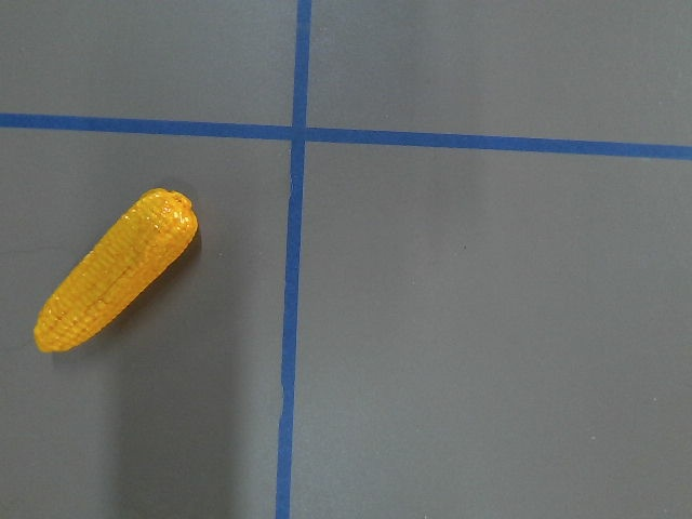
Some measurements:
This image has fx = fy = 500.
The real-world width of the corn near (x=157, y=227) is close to 4.0 centimetres.
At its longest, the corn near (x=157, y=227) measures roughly 13.5 centimetres.
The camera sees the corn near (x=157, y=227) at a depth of 31.5 centimetres.
